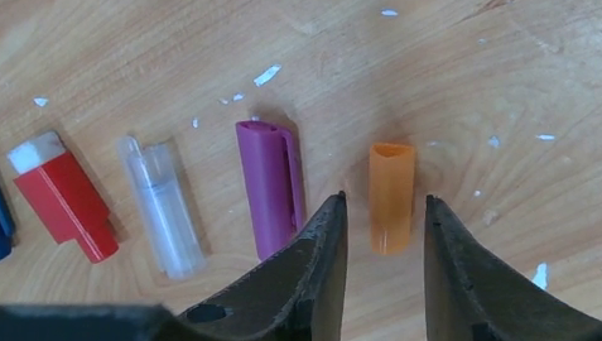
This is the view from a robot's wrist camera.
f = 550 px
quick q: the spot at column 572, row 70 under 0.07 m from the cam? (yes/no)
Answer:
no
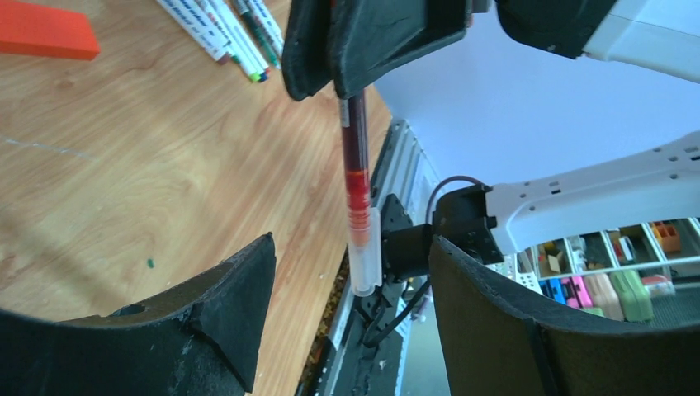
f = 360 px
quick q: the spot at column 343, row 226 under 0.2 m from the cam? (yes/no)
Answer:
no
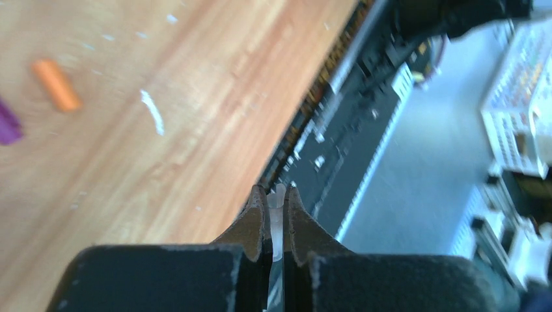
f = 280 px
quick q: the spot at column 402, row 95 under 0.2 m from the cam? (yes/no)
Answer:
no
